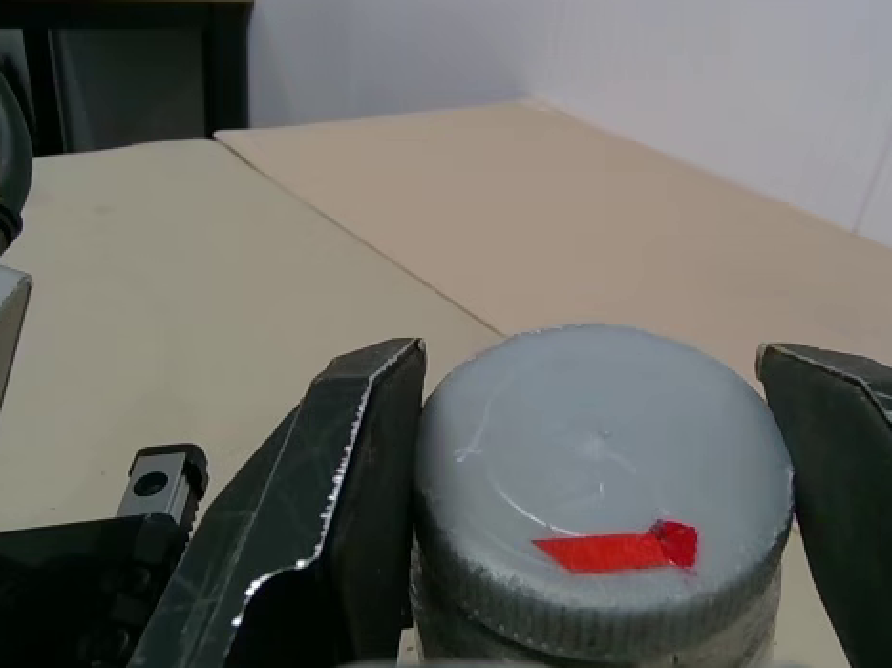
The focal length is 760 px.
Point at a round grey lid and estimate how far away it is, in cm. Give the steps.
Location: (593, 483)
Endpoints: (417, 493), (789, 493)
Apparent span = 789 - 417 = 372 px
Real span ≈ 4.0 cm
Depth = focal length * real span / apparent span = 760 * 4.0 / 372 = 8.2 cm
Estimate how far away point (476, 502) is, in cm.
7.7
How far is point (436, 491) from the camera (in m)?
0.080
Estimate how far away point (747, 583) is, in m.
0.073
